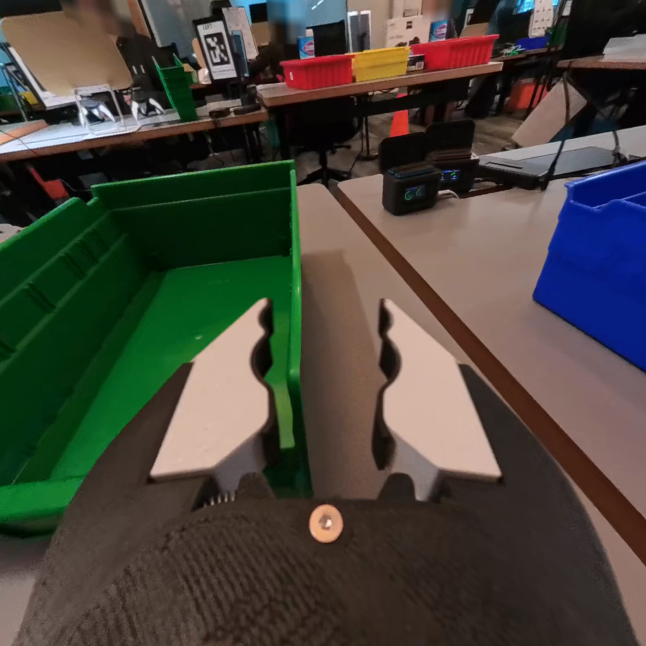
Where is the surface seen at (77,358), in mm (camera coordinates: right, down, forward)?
(-204, 29, 239)

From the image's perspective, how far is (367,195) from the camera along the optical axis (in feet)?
1.612

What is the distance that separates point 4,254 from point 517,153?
2.588ft

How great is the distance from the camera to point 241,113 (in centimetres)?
132.7

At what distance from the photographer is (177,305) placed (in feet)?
0.993

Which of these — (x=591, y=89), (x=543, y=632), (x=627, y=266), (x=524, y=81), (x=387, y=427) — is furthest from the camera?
(x=524, y=81)

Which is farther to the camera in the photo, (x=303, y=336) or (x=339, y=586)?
(x=303, y=336)

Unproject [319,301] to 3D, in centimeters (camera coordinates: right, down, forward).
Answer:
(-0.3, -2.1, 28.8)

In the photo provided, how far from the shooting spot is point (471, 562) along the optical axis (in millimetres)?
44

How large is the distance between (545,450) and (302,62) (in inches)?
69.55

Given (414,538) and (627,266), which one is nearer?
(414,538)

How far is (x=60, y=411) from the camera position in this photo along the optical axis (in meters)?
0.216

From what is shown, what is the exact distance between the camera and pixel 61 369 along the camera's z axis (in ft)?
0.735

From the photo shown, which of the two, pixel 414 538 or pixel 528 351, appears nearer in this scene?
pixel 414 538

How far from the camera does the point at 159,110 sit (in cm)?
157.8

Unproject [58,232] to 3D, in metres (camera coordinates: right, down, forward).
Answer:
(-0.225, -0.076, 0.245)

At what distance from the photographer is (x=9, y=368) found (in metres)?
0.190

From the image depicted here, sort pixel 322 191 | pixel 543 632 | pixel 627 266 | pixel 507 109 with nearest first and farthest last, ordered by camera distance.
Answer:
pixel 543 632, pixel 627 266, pixel 322 191, pixel 507 109

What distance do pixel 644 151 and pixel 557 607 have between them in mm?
809

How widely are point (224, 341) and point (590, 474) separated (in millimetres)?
208

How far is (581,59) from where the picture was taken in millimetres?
2021

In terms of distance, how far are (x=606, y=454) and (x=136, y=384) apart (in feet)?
1.062

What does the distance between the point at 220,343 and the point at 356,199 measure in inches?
17.77
